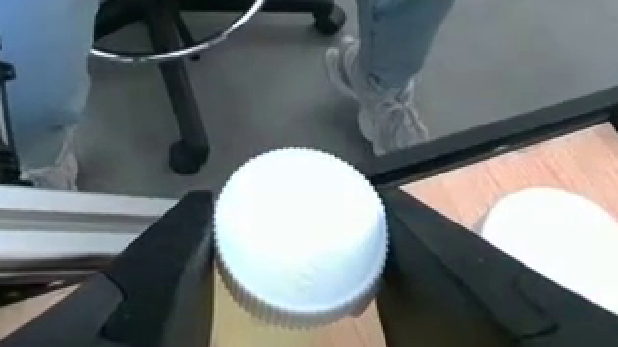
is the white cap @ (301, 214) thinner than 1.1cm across No
